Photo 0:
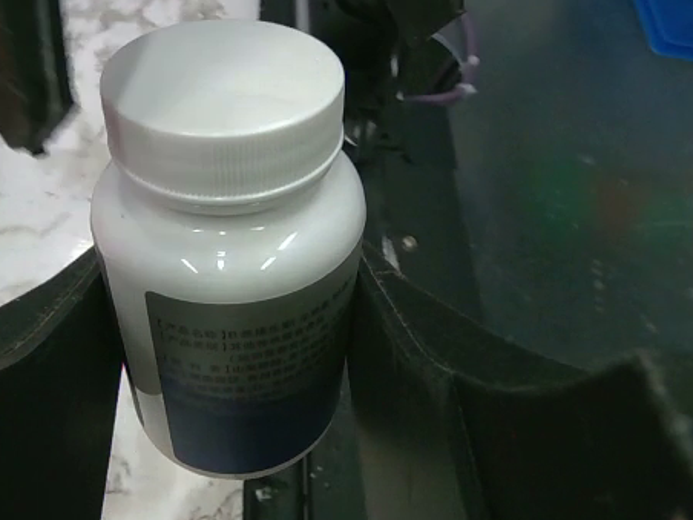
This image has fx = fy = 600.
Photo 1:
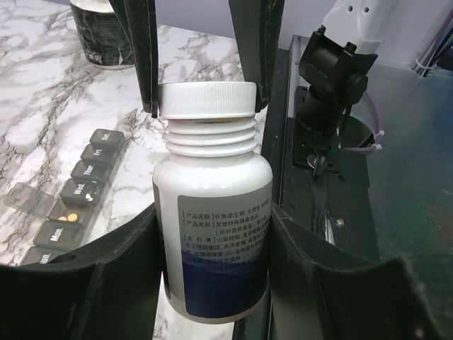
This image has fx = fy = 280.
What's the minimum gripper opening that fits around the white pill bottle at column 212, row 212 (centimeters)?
4.6
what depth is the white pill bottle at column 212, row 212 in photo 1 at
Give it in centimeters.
9.7
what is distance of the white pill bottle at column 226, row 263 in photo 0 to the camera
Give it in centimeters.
9.0
